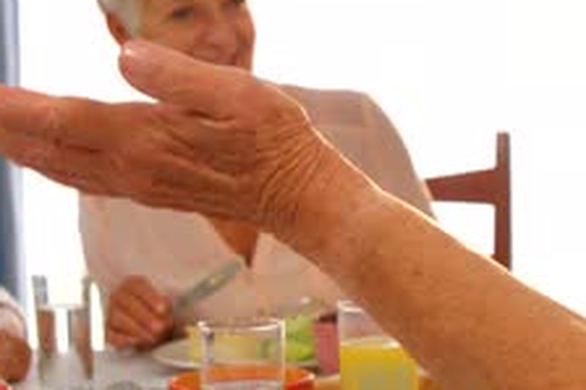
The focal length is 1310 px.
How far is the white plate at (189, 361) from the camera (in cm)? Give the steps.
Edges: (151, 359), (313, 360)
Physical span across the view ≈ 22.9 cm
Apparent span = √((313 - 151)² + (360 - 359)²) = 162 px
Distance from the camera = focal length × physical span / apparent span = 1310 × 22.9 / 162 = 185.2 cm
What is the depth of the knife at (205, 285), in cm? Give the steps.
Edges: (173, 310), (243, 261)
Physical span across the view ≈ 13.7 cm
Apparent span = √((243 - 173)² + (310 - 261)²) = 85 px
Distance from the camera = focal length × physical span / apparent span = 1310 × 13.7 / 85 = 211.1 cm
